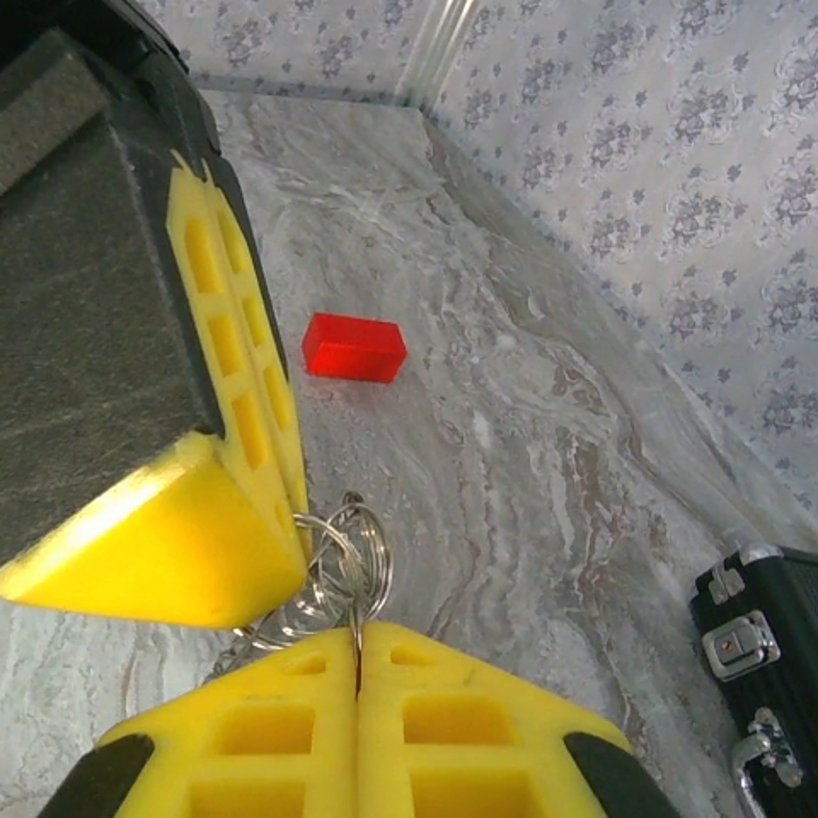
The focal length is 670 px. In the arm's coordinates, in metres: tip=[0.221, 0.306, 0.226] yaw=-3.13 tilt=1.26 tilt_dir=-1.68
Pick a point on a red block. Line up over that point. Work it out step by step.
Red block: pixel (345, 348)
Going straight down, the gripper lands: below the image
Error right in the image ≈ 0.056 m
Error up in the image ≈ 0.282 m
Image right, in the arm's axes = (cos(yaw), sin(yaw)) = (cos(-3.13), sin(-3.13)) = (-1.000, -0.012)
Image up, in the arm's axes = (-sin(yaw), cos(yaw)) = (0.012, -1.000)
Move = error right × image right + error up × image up = 0.056 × (-1.000, -0.012) + 0.282 × (0.012, -1.000) = (-0.053, -0.283) m
New position = tip + move = (0.221, 0.306) + (-0.053, -0.283) = (0.168, 0.023) m
Distance to move = √((-0.053)² + (-0.283)²) = 0.288 m
Already lined up (within 0.02 m)? 0.288 ≥ 0.02, so no
